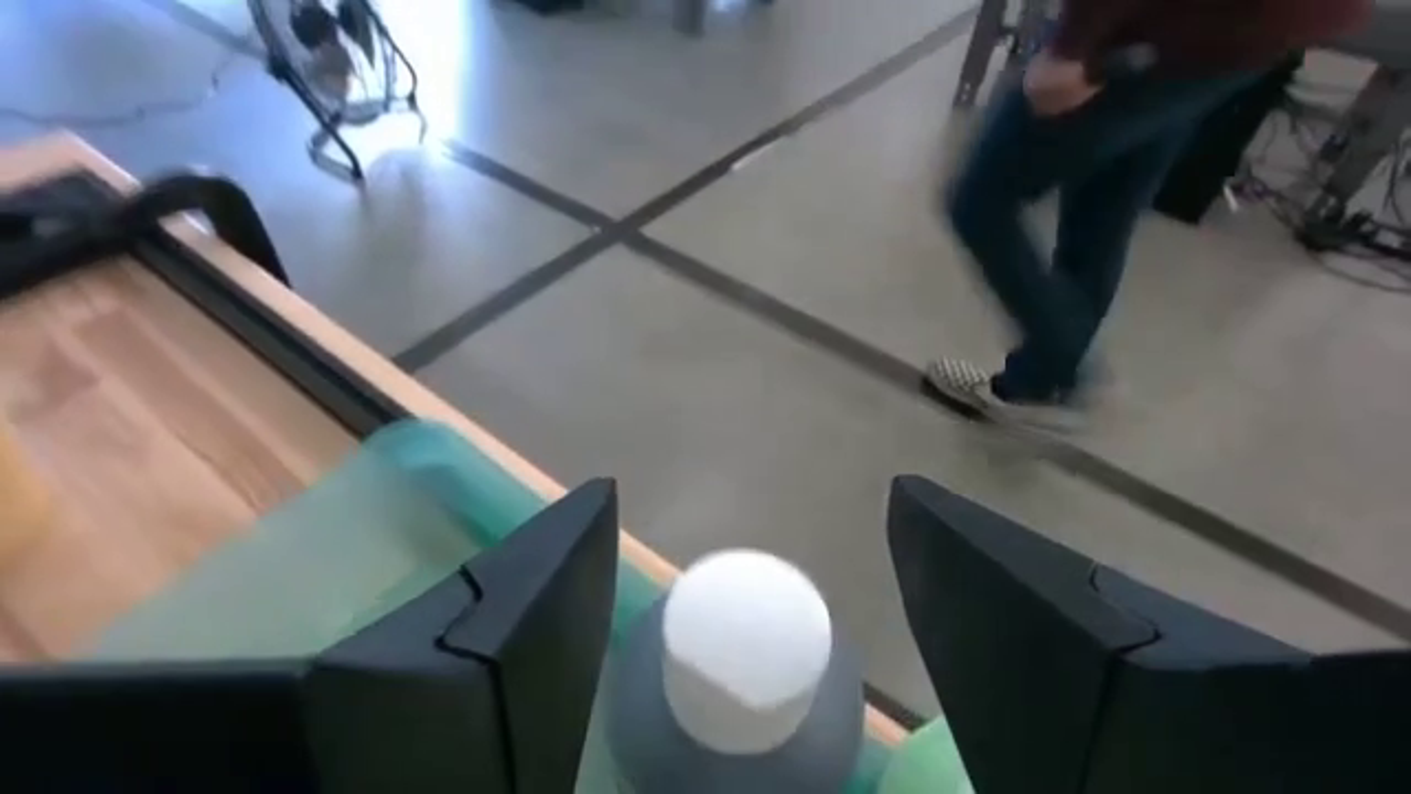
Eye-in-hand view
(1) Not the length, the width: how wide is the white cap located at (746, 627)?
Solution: My estimate is 25 mm.
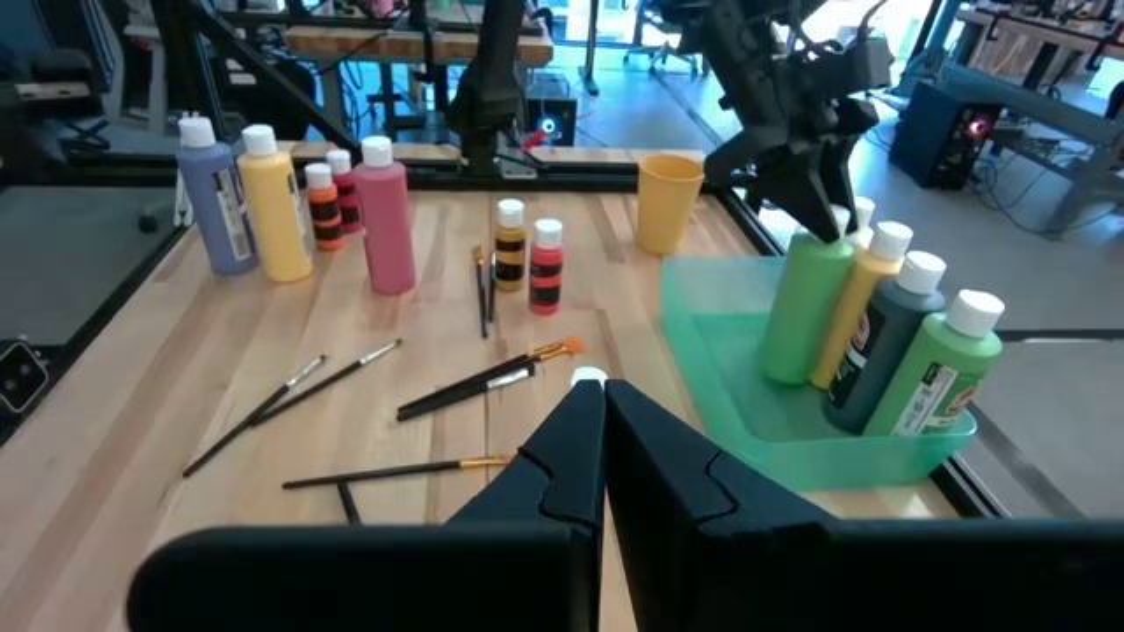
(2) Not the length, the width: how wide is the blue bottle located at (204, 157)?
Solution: My estimate is 51 mm.
